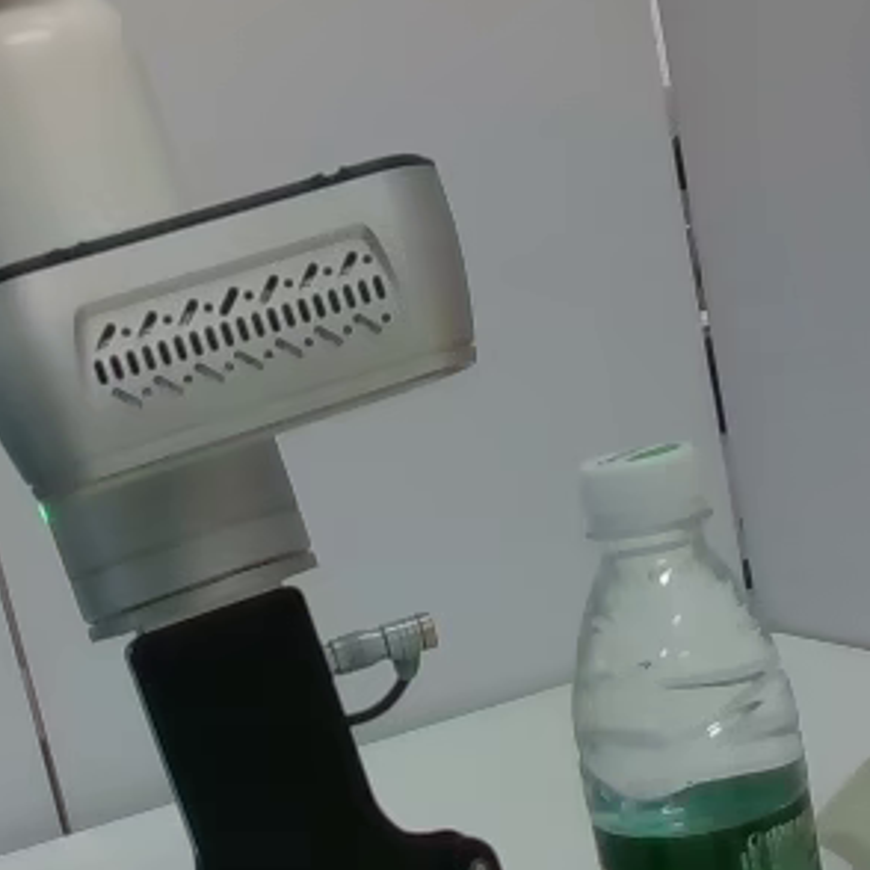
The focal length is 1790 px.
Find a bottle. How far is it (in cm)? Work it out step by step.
Location: (685, 696)
Opposite edges: (586, 797), (802, 761)
Span in the image = √((802 - 586)² + (797 - 761)²) = 219 px
True span ≈ 5.8 cm
Distance from the camera = focal length · true span / span in the image = 1790 · 5.8 / 219 = 47.4 cm
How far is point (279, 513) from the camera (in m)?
0.394
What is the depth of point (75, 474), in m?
0.354
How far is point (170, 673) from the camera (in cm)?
39.0
